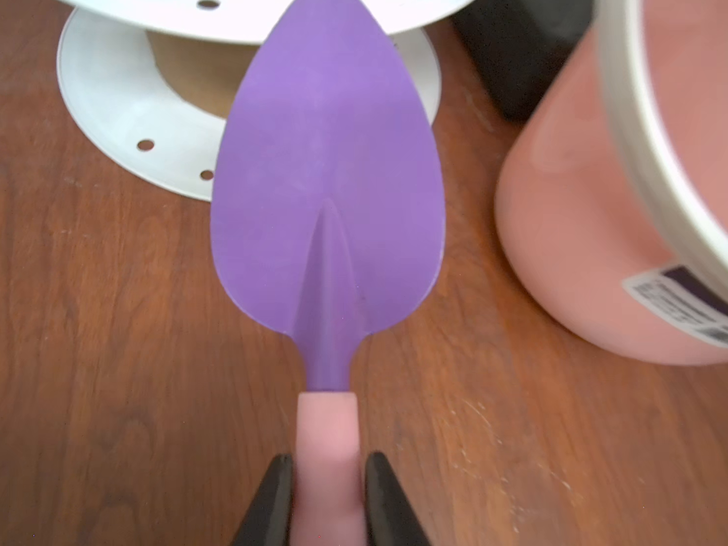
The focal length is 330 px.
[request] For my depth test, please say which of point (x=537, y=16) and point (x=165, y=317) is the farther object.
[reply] point (x=537, y=16)
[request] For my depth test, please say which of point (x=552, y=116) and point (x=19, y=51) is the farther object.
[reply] point (x=19, y=51)
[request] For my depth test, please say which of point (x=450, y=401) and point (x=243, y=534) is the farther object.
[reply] point (x=450, y=401)
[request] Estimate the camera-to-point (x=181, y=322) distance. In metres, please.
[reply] approximately 0.169 m
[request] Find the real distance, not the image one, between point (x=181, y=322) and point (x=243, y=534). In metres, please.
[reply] approximately 0.132 m
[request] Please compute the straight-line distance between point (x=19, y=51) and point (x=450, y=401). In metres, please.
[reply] approximately 0.370 m
